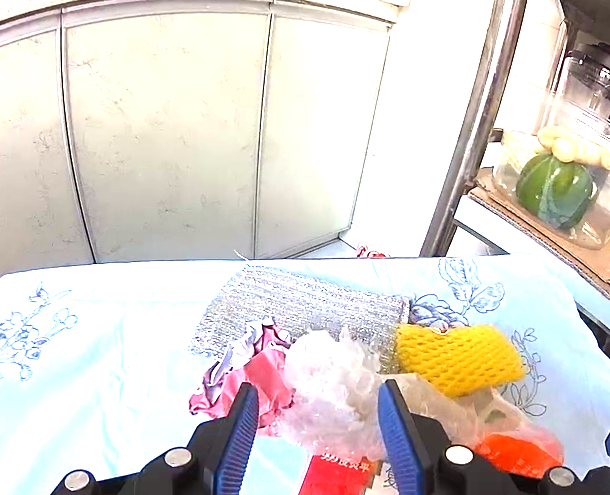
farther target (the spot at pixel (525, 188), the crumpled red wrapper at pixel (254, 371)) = the spot at pixel (525, 188)
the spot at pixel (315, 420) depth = 118 mm
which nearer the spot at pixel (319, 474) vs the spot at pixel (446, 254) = the spot at pixel (319, 474)
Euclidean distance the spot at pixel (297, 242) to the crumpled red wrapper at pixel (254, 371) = 882 mm
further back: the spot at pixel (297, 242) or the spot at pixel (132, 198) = the spot at pixel (297, 242)
